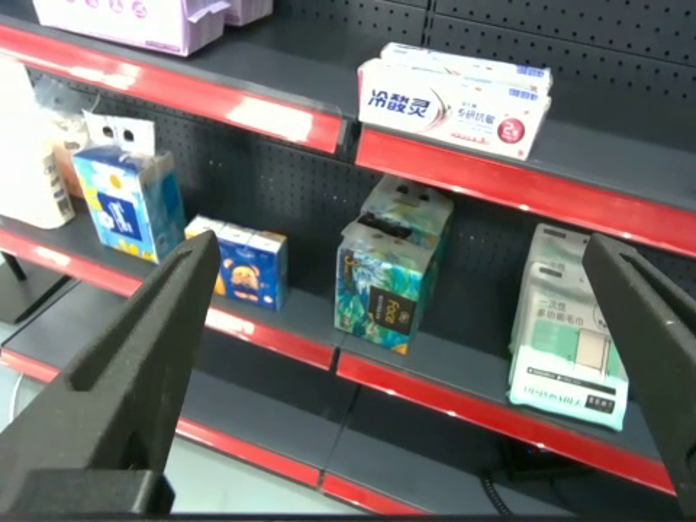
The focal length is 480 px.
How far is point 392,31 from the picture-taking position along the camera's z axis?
722 millimetres

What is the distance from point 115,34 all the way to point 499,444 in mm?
1044

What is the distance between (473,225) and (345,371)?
0.364 metres

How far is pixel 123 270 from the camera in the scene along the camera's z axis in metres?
0.855

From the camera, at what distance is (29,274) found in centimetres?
142.1

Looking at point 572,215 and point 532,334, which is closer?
point 572,215

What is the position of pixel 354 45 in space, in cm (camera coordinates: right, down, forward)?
(1.1, -31.1, 69.3)

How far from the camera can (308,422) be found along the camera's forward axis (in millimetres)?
1049

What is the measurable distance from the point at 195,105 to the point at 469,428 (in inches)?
35.33

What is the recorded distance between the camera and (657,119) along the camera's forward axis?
0.606 m

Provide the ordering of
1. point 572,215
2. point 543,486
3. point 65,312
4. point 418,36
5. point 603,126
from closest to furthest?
1. point 572,215
2. point 603,126
3. point 418,36
4. point 543,486
5. point 65,312

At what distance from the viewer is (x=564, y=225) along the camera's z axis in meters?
0.849

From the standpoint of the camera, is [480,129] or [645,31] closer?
[480,129]

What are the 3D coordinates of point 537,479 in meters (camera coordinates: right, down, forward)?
(0.413, 0.475, 1.000)

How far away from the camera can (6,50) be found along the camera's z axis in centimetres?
61.2

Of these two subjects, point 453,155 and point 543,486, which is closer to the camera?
point 453,155

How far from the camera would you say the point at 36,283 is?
4.590 feet

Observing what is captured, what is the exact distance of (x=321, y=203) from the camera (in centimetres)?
97.1

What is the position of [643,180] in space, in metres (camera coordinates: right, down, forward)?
(0.307, -0.083, 0.478)

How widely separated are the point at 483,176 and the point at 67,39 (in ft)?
1.708

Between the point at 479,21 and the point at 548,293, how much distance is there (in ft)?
1.411

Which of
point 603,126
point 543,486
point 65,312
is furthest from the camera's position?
point 65,312

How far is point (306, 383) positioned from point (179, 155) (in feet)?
1.916
